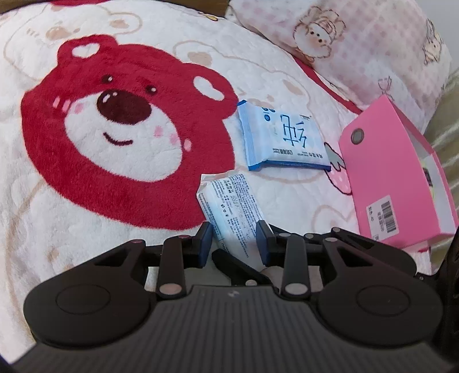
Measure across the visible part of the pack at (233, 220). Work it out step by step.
Actual span ~ 3.9 cm
Opposite edges: (213, 230), (260, 209)
Apparent span = sqrt((260 - 213)**2 + (230 - 209)**2) = 51 px
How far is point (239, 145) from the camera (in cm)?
21.6
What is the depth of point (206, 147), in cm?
19.5
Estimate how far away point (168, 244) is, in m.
0.09
